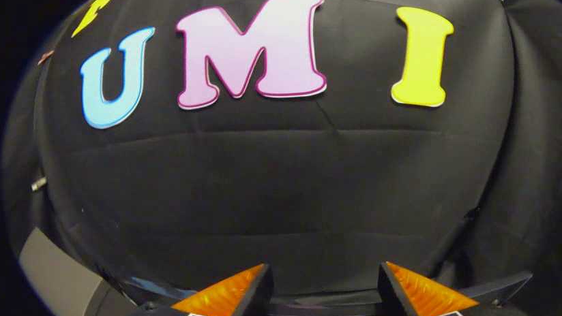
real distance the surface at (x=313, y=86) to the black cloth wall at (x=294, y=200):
32 cm
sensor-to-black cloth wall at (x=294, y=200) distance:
55 cm
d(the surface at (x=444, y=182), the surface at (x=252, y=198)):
52 cm
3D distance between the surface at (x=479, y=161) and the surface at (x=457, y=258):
42 cm
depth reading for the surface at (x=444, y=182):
49 cm
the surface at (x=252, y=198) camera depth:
56 cm
